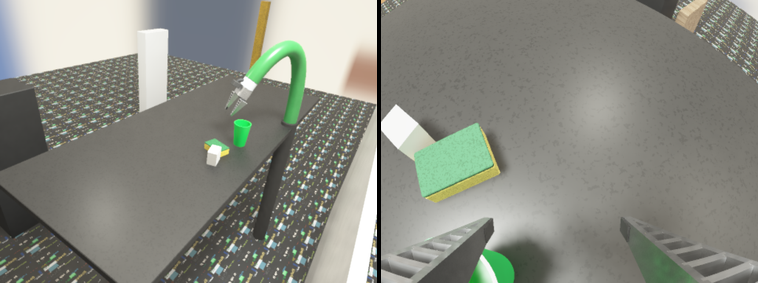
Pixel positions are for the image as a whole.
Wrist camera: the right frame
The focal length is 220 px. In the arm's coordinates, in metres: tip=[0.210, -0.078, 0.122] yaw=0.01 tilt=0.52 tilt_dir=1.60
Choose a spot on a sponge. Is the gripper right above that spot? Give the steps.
Sponge: pixel (455, 164)
Spot straight below the gripper: (558, 235)
Gap right in the picture ≈ -0.120 m
Gap up in the picture ≈ 0.075 m
Picture right, in the arm's axes = (cos(yaw), sin(yaw)) = (cos(0.01), sin(0.01)) = (1.000, 0.010)
Picture up, in the arm's axes = (-sin(yaw), cos(yaw)) = (-0.010, 1.000)
Move = gap right · picture right + gap up · picture up = -0.120 · (1.000, 0.010) + 0.075 · (-0.010, 1.000) = (-0.121, 0.074) m
Goal = tip + move = (0.210, -0.078) + (-0.121, 0.074) = (0.089, -0.004) m
Length of the move = √((-0.121)² + 0.074²) = 0.142 m
Lined up (within 0.02 m)? 0.142 ≥ 0.02, so no
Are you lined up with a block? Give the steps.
Block: pixel (404, 132)
Spot straight below the gripper: (558, 235)
Gap right in the picture ≈ -0.189 m
Gap up in the picture ≈ 0.105 m
Picture right, in the arm's axes = (cos(yaw), sin(yaw)) = (cos(0.01), sin(0.01)) = (1.000, 0.010)
Picture up, in the arm's axes = (-sin(yaw), cos(yaw)) = (-0.010, 1.000)
Move = gap right · picture right + gap up · picture up = -0.189 · (1.000, 0.010) + 0.105 · (-0.010, 1.000) = (-0.190, 0.103) m
Goal = tip + move = (0.210, -0.078) + (-0.190, 0.103) = (0.020, 0.025) m
Length of the move = √((-0.190)² + 0.103²) = 0.216 m
Lined up (within 0.02 m)? 0.216 ≥ 0.02, so no
